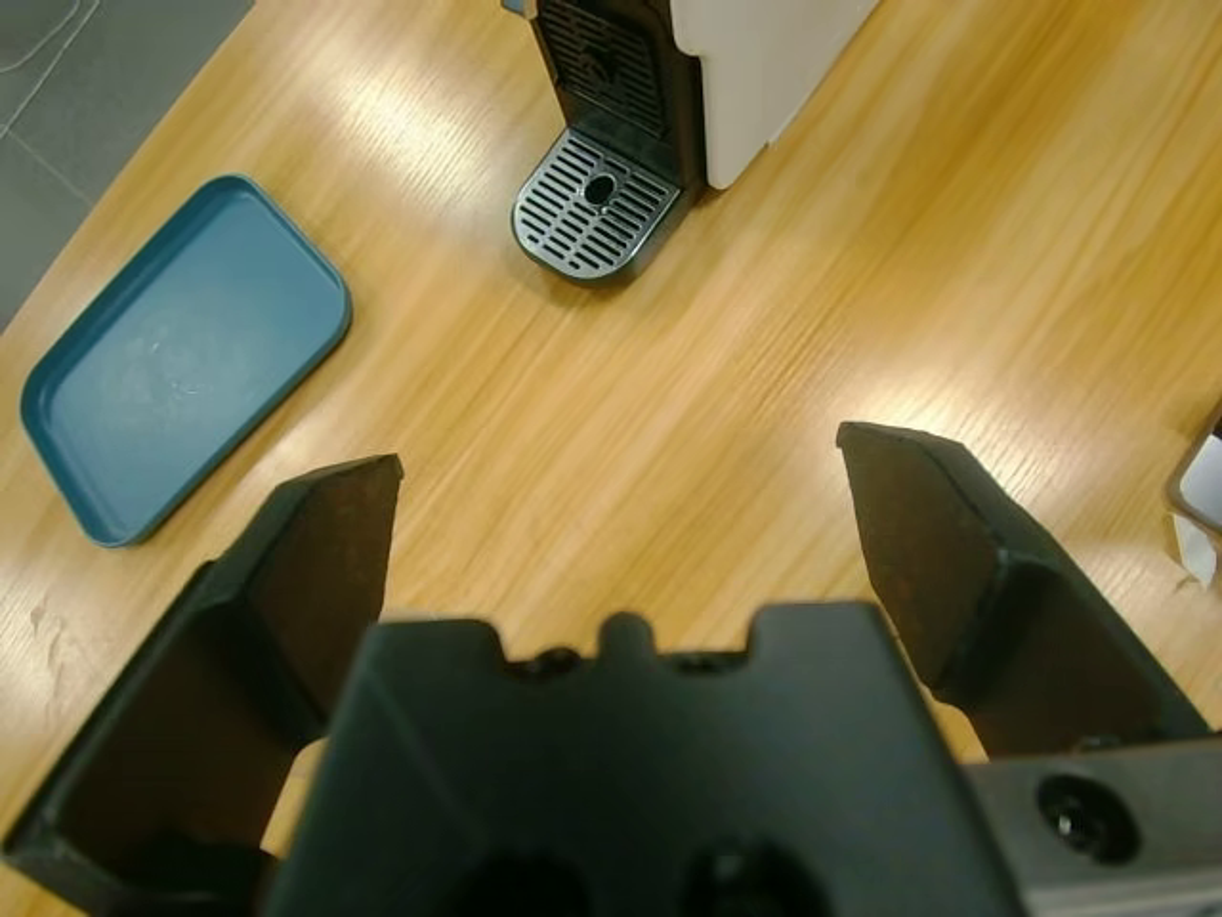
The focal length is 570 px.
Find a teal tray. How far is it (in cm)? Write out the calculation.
Position in the image: (182, 352)
Edges: (56, 482), (300, 234)
Apparent size = √((300 − 56)² + (482 − 234)²) = 348 px
Actual size ≈ 23.7 cm
Distance = focal length × actual size ÷ apparent size = 570 × 23.7 ÷ 348 = 38.8 cm
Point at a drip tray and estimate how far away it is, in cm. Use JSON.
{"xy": [596, 201], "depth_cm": 32.2}
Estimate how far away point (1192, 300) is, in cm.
28.0
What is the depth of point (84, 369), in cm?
39.7
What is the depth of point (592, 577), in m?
0.31
